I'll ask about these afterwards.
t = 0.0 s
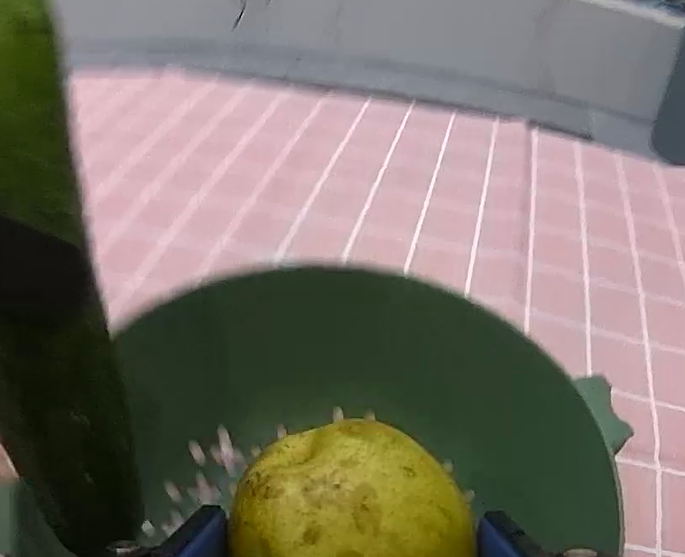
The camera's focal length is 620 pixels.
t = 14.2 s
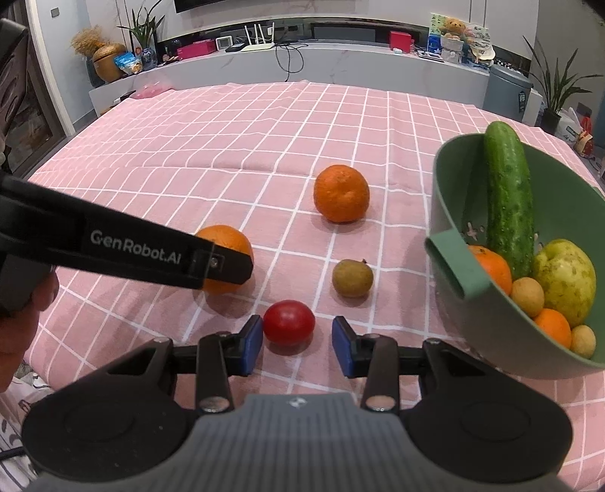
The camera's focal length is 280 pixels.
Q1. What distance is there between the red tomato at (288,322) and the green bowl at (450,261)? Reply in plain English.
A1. The red tomato at (288,322) and the green bowl at (450,261) sit about 89 mm from each other.

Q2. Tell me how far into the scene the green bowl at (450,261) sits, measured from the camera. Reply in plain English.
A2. As far as I can tell, the green bowl at (450,261) is 103 mm from the camera.

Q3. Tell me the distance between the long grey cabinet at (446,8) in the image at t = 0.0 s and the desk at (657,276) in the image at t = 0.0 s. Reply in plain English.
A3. Measured point to point, the long grey cabinet at (446,8) in the image at t = 0.0 s and the desk at (657,276) in the image at t = 0.0 s are 1327 mm apart.

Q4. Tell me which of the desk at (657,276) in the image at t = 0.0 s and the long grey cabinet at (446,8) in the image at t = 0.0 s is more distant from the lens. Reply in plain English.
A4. Of the pair the desk at (657,276) in the image at t = 0.0 s and the long grey cabinet at (446,8) in the image at t = 0.0 s, the one farther out is the long grey cabinet.

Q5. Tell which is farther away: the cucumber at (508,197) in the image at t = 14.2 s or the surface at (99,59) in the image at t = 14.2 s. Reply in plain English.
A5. For the cucumber at (508,197) in the image at t = 14.2 s versus the surface at (99,59) in the image at t = 14.2 s, the deeper object is the surface at (99,59) in the image at t = 14.2 s.

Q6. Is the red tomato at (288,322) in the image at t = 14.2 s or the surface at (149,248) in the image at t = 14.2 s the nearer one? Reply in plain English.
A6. The red tomato at (288,322) in the image at t = 14.2 s and the surface at (149,248) in the image at t = 14.2 s differ in depth, and the closer of them is the surface at (149,248) in the image at t = 14.2 s.

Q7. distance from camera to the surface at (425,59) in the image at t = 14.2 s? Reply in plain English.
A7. The picture puts the surface at (425,59) in the image at t = 14.2 s at a depth of 1156 mm.

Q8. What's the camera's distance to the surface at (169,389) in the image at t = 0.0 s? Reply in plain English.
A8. The z-distance from the camera to the surface at (169,389) in the image at t = 0.0 s is 247 mm.

